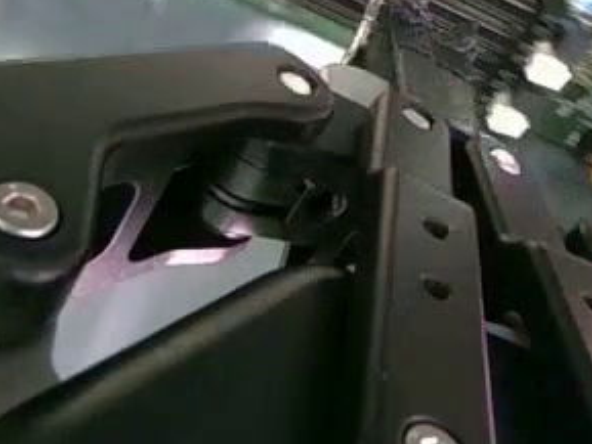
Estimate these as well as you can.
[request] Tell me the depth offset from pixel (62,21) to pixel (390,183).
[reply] -10.3 cm
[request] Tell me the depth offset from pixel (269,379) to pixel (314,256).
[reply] 3.0 cm
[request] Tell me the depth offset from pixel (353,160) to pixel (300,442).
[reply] -4.2 cm
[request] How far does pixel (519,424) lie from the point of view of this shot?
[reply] 8.2 cm
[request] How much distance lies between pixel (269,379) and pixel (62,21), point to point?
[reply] 15.0 cm
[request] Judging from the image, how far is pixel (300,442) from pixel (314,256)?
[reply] 3.7 cm
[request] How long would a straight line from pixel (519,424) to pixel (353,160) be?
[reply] 4.4 cm
